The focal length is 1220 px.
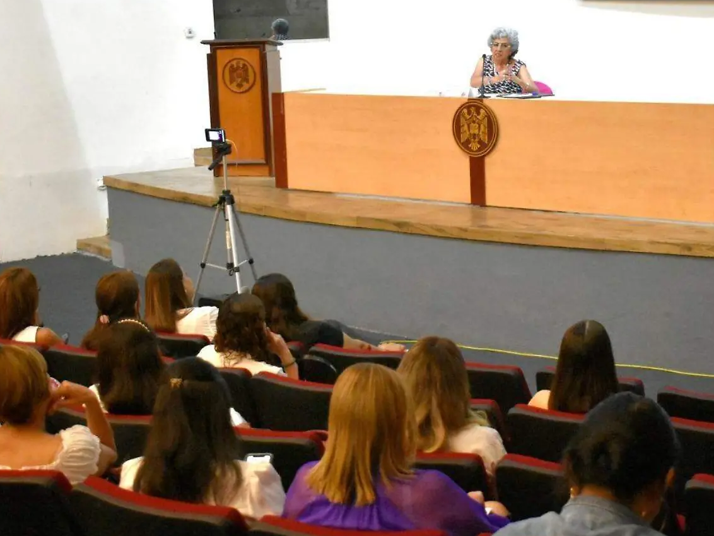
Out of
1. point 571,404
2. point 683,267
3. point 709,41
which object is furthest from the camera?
point 709,41

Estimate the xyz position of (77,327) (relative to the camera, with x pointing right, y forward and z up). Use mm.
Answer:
(-1610, 7055, -346)

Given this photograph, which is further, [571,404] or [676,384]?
[676,384]

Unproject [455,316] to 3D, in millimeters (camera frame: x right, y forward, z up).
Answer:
(528, 6543, -262)

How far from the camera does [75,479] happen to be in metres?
3.08

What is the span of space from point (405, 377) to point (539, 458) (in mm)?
504

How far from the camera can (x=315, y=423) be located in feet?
12.3

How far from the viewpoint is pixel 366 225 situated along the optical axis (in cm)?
679

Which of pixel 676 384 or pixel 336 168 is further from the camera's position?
pixel 336 168

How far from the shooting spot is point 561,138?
6.49 m

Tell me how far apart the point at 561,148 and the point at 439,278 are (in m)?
0.95

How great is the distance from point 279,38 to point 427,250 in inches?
164

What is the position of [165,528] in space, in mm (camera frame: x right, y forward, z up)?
(-380, 2422, -518)

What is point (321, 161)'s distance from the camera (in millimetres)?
7626

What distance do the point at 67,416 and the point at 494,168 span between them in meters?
3.92

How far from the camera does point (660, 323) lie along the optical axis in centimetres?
582

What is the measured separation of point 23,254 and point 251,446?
21.1ft

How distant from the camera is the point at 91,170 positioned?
933 cm

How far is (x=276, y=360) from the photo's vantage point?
425 cm

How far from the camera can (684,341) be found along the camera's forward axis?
5.77 meters

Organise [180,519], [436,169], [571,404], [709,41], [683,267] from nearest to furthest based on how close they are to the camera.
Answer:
[180,519] → [571,404] → [683,267] → [436,169] → [709,41]

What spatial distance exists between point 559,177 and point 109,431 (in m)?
3.78

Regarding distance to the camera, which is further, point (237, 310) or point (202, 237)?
point (202, 237)
